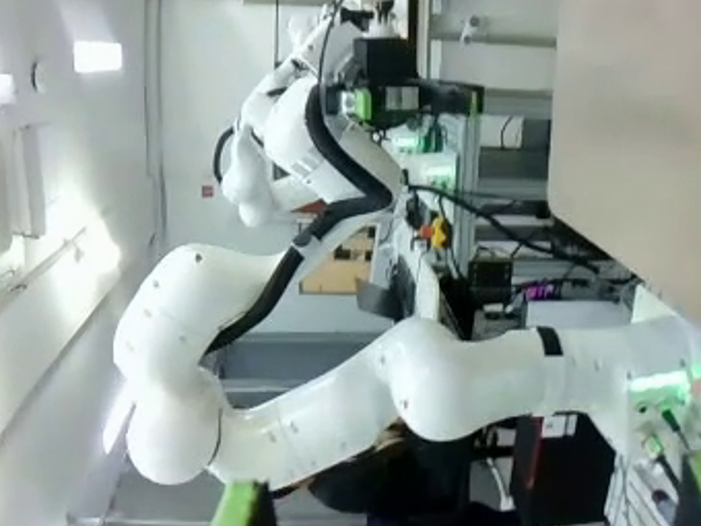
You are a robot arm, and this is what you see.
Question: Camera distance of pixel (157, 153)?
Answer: 18.6 feet

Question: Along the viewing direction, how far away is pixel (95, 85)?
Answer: 15.0 feet

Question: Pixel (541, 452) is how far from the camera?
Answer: 7.6 feet

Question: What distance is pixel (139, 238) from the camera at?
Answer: 18.3 feet

